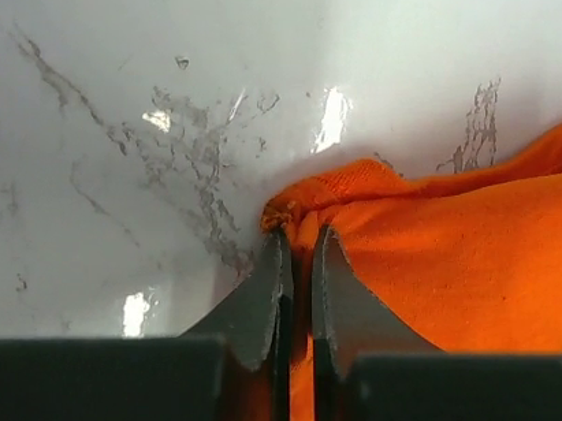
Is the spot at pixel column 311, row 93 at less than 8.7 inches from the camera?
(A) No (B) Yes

(B) Yes

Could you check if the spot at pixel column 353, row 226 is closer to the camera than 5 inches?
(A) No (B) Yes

(A) No

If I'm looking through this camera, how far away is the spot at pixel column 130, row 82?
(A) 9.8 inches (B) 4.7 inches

(B) 4.7 inches

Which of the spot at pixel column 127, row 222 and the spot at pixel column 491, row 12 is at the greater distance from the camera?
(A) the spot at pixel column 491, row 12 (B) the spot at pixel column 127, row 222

(A) the spot at pixel column 491, row 12

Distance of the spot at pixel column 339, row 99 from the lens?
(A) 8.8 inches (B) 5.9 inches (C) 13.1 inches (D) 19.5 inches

(B) 5.9 inches

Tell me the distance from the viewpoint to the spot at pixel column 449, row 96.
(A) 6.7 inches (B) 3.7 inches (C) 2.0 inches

(A) 6.7 inches

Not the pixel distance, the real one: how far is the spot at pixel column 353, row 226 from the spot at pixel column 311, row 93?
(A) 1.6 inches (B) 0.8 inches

(A) 1.6 inches

